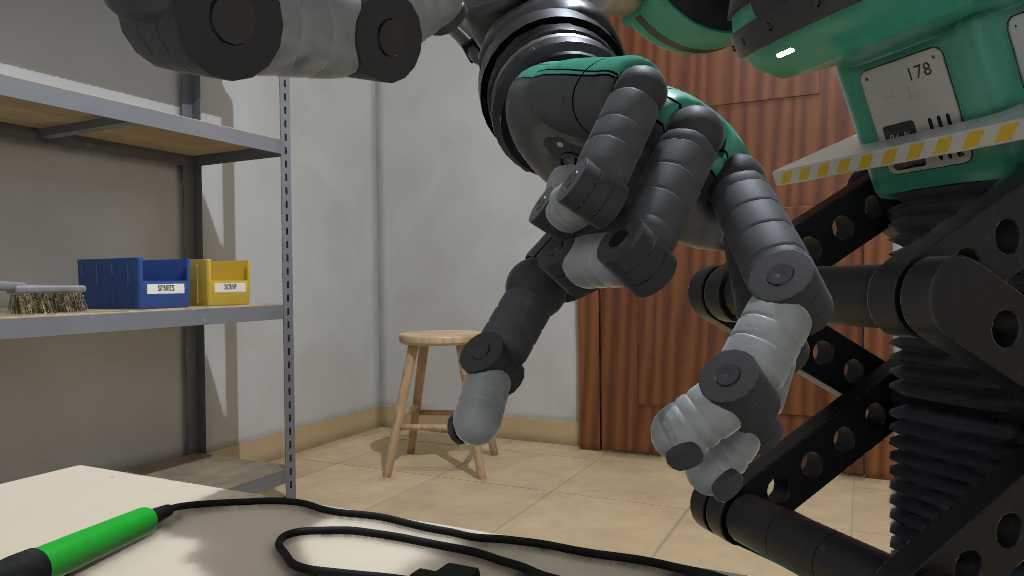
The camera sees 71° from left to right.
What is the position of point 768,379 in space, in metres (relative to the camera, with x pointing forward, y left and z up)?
(0.165, -0.060, -0.021)

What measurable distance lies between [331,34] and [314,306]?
271.1 centimetres

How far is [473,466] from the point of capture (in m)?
2.395

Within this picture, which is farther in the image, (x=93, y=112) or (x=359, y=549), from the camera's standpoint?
(x=93, y=112)

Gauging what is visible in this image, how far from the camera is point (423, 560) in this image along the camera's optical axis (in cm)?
44.7

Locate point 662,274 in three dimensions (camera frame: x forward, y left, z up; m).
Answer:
(0.183, -0.039, 0.003)

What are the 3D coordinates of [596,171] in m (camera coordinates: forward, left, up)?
(0.183, -0.022, 0.030)

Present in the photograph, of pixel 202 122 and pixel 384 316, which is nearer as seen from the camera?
pixel 202 122

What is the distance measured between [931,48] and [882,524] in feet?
5.215

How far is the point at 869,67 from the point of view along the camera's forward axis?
602 mm

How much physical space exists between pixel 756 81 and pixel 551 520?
5.022 ft

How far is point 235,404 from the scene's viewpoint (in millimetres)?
2373

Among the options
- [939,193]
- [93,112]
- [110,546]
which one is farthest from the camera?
[93,112]

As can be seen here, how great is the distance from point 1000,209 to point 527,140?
1.244ft

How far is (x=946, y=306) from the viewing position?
0.423 meters

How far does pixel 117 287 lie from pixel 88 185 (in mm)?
385

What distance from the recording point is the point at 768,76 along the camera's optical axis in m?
2.308

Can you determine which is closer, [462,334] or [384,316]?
[462,334]

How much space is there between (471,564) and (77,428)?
6.086ft

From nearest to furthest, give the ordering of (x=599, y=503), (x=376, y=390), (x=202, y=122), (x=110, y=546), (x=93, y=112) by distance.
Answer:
(x=110, y=546), (x=93, y=112), (x=202, y=122), (x=599, y=503), (x=376, y=390)

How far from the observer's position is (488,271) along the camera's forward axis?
111.68 inches

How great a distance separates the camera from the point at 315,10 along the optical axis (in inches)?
4.16

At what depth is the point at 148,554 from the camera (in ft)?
1.518
